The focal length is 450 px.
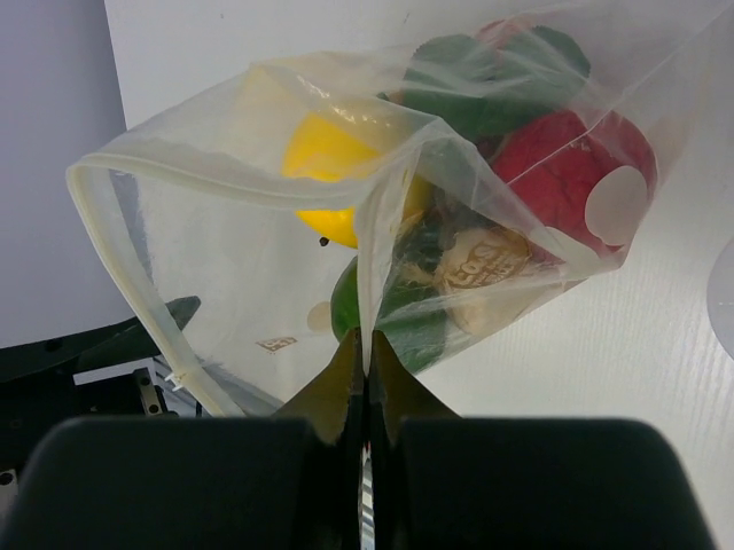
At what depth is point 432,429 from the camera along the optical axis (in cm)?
3.9

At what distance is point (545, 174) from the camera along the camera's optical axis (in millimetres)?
225

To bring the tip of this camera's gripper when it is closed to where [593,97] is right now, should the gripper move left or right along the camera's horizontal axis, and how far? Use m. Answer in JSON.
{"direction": "right", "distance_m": 0.129}

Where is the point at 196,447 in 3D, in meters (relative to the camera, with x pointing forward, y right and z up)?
(0.032, -0.013, -0.012)

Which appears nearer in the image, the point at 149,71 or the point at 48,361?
the point at 48,361

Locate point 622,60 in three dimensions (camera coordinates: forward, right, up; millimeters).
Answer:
(246, 139, 122)

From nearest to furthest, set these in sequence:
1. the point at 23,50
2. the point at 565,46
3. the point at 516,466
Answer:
the point at 516,466
the point at 565,46
the point at 23,50

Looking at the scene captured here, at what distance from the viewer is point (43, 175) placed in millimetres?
589

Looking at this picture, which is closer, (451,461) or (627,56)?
(451,461)

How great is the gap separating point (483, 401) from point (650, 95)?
0.242m

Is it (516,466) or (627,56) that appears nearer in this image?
(516,466)

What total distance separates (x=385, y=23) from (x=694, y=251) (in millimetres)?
257

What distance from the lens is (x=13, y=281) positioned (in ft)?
1.927

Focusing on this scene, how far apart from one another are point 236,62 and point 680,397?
0.466 metres

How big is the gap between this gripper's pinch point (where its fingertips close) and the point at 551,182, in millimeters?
137

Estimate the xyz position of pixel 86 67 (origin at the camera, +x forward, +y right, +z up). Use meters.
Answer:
(0.600, -0.385, 0.288)

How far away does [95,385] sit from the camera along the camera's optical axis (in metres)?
0.285

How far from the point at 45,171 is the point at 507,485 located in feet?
2.394

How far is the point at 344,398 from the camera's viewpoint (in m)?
0.089

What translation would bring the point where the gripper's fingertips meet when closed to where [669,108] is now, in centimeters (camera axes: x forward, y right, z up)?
(9.0, 16.2, 11.2)

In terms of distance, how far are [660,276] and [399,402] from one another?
24.3cm

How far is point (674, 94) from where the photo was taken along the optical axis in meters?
0.236

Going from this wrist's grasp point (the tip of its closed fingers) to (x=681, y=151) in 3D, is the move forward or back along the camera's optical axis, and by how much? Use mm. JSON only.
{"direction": "forward", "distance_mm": 91}

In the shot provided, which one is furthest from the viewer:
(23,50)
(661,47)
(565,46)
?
(23,50)

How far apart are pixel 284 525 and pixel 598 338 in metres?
0.303

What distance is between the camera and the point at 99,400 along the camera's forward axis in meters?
0.283

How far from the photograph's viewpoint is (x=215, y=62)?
0.464 metres
